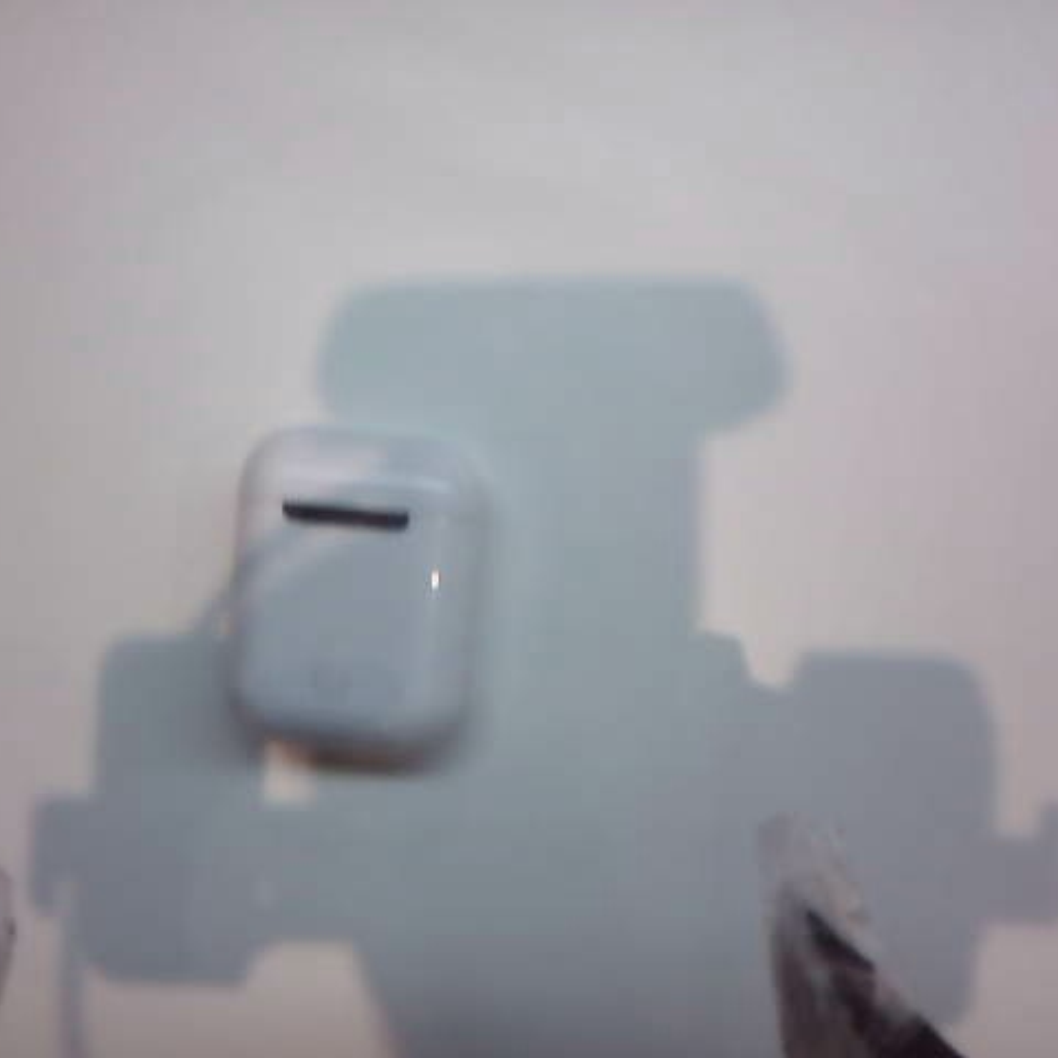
[request] How wide is the case from the gripper's point of view?
[reply] I'd put it at 0.046 metres.
[request] Please, the length of the case?
[reply] That's around 0.065 metres.
[request] The case — depth?
[reply] Its depth is about 0.172 metres.
